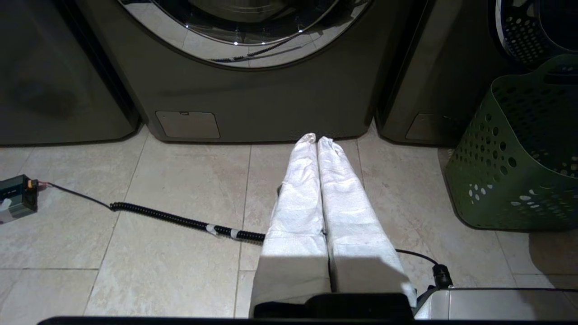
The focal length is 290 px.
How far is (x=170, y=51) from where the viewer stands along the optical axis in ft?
2.068

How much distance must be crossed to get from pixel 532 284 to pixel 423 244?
0.255 meters

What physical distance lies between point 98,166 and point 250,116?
472 mm

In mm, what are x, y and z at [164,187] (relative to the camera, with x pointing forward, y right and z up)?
(825, -346, -64)

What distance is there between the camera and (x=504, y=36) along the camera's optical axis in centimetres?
59.6

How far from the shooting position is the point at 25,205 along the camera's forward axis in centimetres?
75.7

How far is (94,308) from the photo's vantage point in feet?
2.179

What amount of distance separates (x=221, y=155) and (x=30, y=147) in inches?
22.74

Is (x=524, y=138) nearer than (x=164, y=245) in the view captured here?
No

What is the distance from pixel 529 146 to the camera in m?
0.821

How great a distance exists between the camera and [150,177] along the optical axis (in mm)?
840

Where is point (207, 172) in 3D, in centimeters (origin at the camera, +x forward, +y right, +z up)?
(85.6, -23.5, -2.2)

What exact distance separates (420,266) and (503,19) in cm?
55.4

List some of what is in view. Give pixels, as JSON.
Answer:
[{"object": "coiled black cable", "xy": [180, 219]}]

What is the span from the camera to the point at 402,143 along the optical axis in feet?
3.046

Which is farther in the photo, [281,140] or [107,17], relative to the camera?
[281,140]

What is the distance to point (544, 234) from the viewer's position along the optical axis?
30.01 inches
